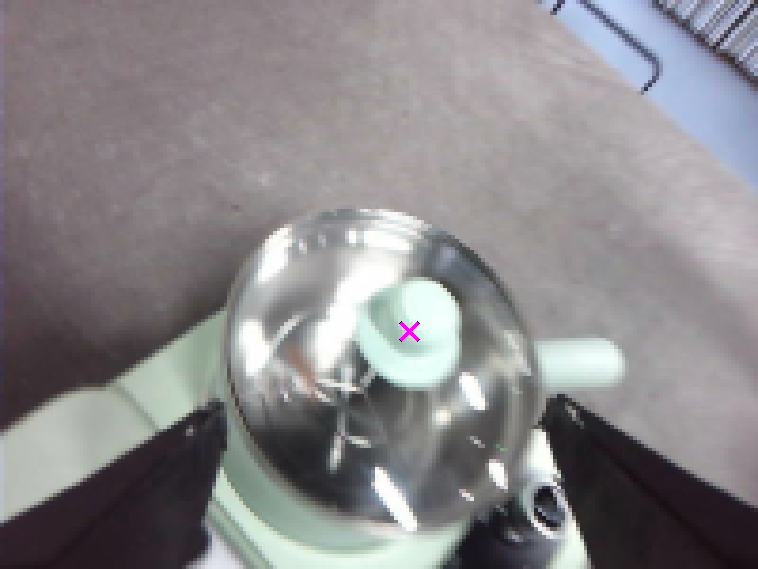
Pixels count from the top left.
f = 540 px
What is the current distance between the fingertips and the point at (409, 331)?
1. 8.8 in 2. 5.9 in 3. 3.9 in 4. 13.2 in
3

